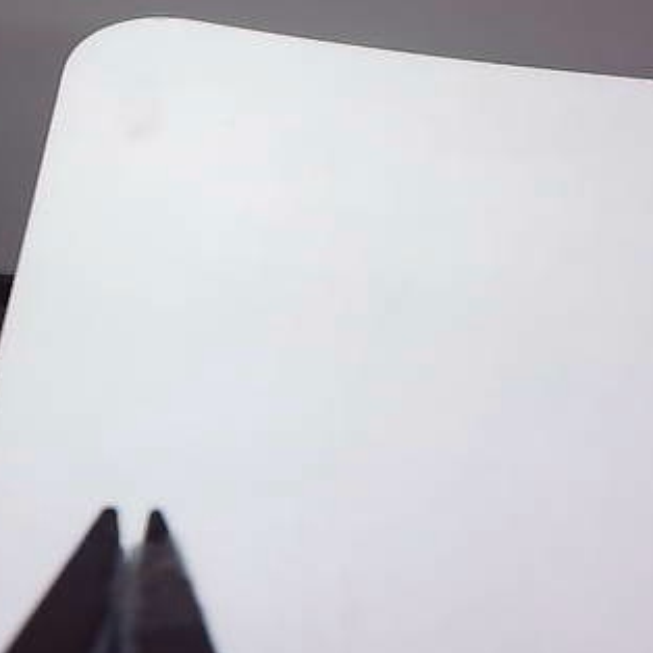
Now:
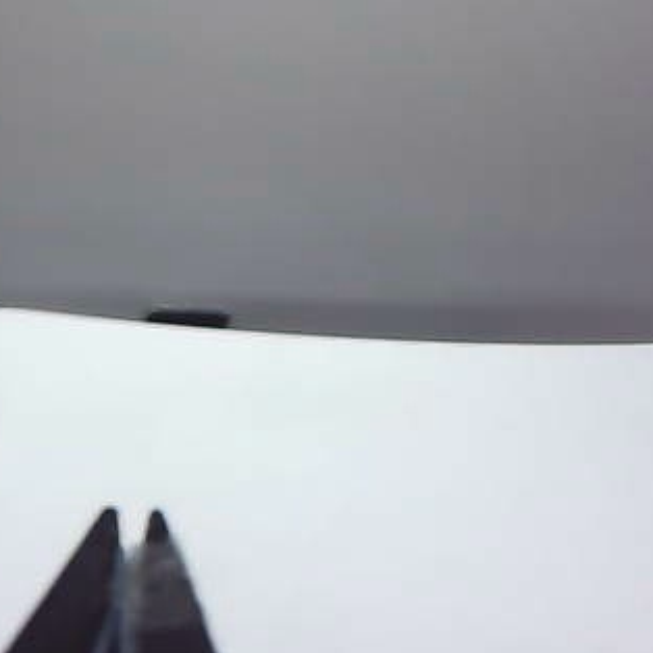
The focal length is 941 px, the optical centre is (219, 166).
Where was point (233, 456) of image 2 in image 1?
[439, 184]
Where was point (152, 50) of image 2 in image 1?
out of view
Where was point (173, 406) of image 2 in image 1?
[366, 128]
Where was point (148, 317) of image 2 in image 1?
hidden
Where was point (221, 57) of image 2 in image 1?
out of view
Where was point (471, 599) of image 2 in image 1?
out of view
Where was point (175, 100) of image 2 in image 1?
out of view
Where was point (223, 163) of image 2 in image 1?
out of view
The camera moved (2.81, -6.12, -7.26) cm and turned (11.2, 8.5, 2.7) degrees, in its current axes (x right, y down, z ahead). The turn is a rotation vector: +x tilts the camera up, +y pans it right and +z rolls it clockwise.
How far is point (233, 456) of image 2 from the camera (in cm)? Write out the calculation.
In image 1: (439, 184)
Lens distortion: small
With the camera's turn undone = (439, 184) rotated by (-11.2, -8.5, -2.7) degrees = (303, 362)
Disparity in y = 362 - 456 = -94 px
Pixels from centre = 362 - 166 = 196 px
Depth = (focal length * move down - pixels from centre * move ahead) / disparity = (941 * (-6.12) - 196 * (-7.26)) / (-94) = (-5758.92 - (-1422.96)) / (-94) = -4335.96 / (-94) = 46.1 cm
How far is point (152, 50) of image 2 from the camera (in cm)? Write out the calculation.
In image 1: out of view, so can't triangulate
Depth ~ 79.7 cm
